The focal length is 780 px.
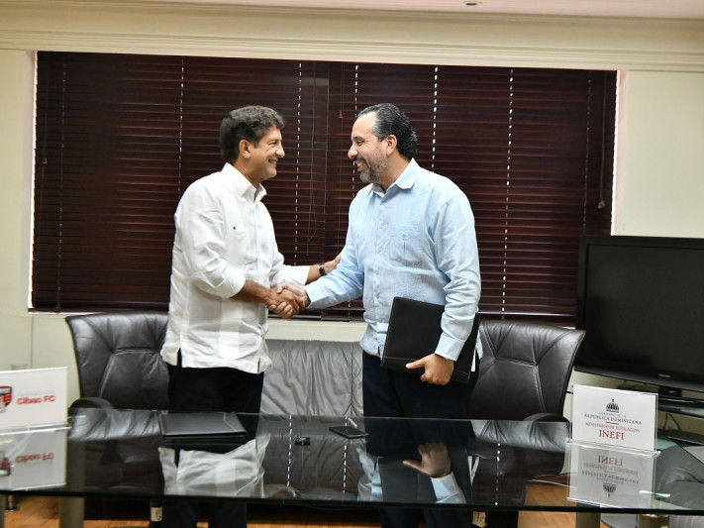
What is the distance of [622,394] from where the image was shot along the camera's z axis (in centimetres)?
199

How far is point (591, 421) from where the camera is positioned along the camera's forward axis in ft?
6.67

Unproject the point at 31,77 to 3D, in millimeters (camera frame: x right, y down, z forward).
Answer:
(-1776, -1030, 4301)

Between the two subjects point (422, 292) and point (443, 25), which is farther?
point (443, 25)

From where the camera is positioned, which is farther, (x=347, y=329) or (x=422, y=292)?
(x=347, y=329)

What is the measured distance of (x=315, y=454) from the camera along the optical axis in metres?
1.88

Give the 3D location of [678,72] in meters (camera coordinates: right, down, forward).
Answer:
(1.80, -1.05, 4.29)

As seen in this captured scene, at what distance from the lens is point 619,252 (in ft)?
13.3

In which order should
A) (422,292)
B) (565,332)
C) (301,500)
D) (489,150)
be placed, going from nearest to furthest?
(301,500), (422,292), (565,332), (489,150)

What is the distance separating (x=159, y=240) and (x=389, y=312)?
221 cm

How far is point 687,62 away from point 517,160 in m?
1.05

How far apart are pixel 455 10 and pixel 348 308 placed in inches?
68.9

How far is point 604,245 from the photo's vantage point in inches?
160

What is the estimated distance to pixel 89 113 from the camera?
4.35m

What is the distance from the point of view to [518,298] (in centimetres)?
448

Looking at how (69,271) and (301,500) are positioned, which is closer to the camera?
(301,500)

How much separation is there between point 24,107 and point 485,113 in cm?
256

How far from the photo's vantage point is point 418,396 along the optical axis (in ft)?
8.26

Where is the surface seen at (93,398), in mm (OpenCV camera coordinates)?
(-1110, 578, 3339)

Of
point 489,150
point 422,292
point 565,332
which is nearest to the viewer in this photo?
point 422,292

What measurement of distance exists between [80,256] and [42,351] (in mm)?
563

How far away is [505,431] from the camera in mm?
2178

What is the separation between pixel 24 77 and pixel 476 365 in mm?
3049
